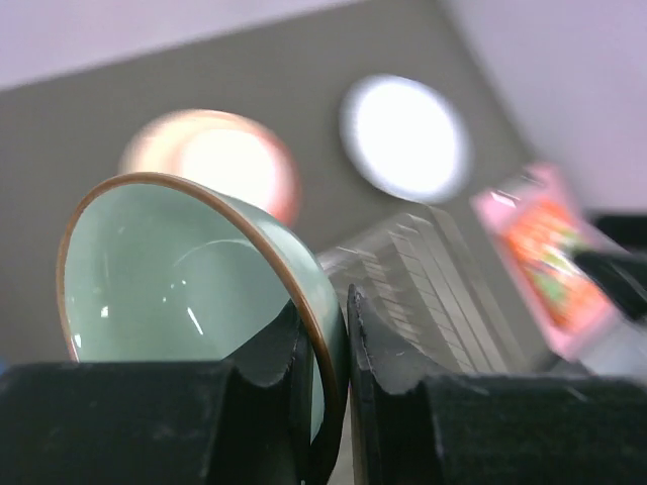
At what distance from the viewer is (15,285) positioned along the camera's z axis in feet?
1.408

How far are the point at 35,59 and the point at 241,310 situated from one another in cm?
48.7

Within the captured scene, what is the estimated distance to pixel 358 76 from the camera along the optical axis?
65.6cm

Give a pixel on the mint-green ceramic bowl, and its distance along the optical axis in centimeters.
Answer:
[192, 273], 18.1 centimeters

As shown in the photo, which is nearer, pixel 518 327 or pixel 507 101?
pixel 518 327

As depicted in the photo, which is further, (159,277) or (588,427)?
(159,277)

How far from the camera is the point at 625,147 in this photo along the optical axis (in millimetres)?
667

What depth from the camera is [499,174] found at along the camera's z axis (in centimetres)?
72.6

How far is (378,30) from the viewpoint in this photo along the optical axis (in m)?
0.694

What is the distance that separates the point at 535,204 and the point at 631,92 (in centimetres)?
22.1

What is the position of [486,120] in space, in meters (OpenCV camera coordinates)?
(0.299, -0.232, 0.744)

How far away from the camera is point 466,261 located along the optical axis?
2.153ft

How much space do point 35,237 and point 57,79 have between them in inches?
8.06

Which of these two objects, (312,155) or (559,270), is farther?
(559,270)

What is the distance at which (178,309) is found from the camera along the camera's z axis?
0.598 ft

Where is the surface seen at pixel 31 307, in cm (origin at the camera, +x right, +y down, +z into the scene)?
(-32.7, 7.1, 43.0)

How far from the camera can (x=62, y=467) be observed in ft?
0.094

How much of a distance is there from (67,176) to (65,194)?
0.90 inches
